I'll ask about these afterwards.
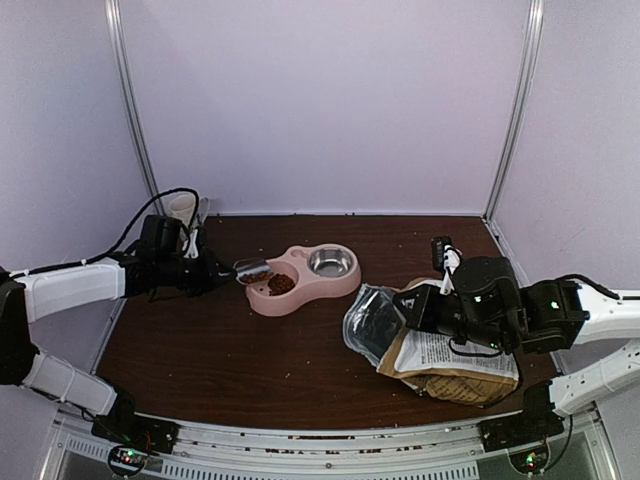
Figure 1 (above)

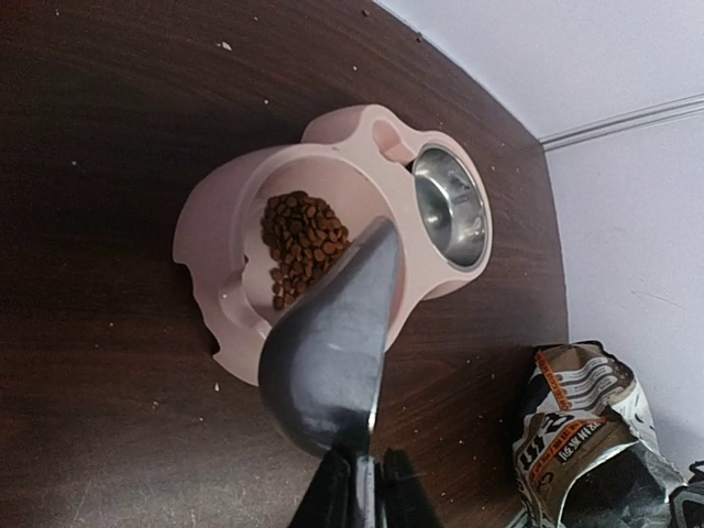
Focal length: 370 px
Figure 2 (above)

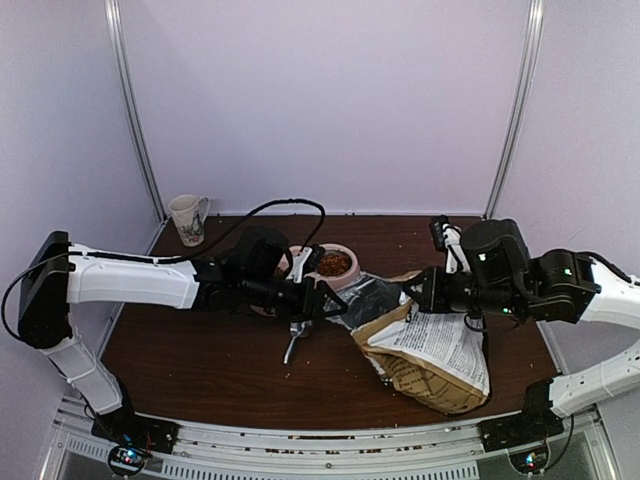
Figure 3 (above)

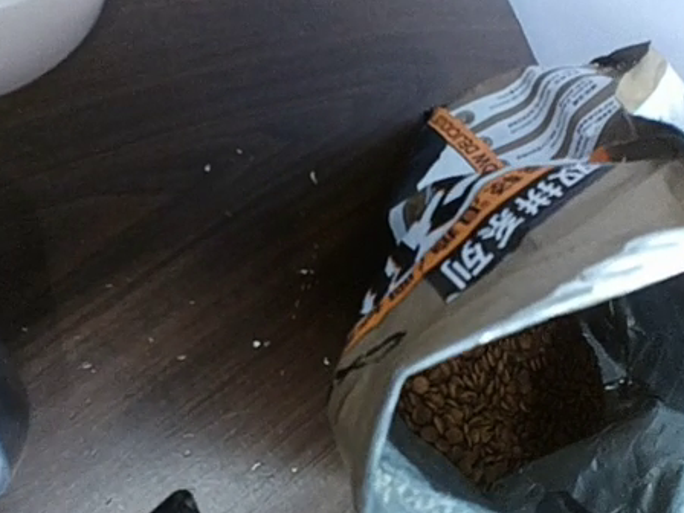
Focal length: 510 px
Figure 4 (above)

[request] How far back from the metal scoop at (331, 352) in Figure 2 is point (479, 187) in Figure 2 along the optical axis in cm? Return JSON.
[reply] {"value_cm": 26.1}
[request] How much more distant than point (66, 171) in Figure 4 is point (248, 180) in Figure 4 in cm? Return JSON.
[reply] {"value_cm": 6.2}
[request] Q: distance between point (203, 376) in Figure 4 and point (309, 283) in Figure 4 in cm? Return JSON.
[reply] {"value_cm": 7.9}
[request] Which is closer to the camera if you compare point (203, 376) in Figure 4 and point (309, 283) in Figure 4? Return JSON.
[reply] {"value": "point (203, 376) in Figure 4"}
